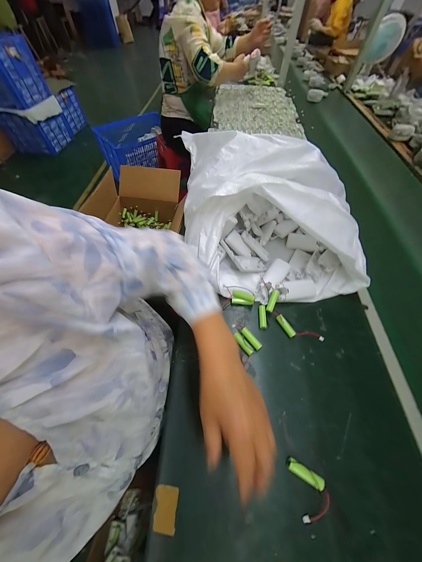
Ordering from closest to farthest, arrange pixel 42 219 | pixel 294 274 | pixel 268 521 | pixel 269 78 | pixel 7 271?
pixel 7 271, pixel 42 219, pixel 268 521, pixel 294 274, pixel 269 78

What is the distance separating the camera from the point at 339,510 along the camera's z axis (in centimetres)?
26.4

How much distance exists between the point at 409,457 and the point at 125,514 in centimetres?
87.4

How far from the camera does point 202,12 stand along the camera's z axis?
896mm

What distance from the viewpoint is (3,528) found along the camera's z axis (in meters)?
0.154

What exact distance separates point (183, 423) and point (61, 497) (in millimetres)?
173

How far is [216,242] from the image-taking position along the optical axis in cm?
43.0

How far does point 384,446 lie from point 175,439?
33.1 centimetres

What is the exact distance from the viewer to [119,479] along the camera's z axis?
0.206 meters

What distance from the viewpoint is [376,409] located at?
1.064 ft

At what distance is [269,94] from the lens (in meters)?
1.132

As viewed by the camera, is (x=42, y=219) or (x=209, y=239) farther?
(x=209, y=239)

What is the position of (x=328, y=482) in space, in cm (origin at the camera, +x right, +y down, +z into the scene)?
(17.4, 29.9, 28.0)

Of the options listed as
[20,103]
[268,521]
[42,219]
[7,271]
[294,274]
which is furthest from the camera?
[20,103]

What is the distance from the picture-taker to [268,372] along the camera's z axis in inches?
14.24

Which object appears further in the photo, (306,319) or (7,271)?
(306,319)

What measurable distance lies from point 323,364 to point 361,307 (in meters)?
0.170

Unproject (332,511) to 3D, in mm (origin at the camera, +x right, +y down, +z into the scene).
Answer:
(169, 323, 264)

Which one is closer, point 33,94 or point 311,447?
point 311,447

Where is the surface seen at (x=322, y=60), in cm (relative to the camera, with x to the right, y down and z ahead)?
(84.5, -166.6, 142.9)

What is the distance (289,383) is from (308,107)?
1.548 m

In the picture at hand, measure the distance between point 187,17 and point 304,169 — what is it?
106.6 cm

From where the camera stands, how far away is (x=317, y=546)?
24.5 centimetres
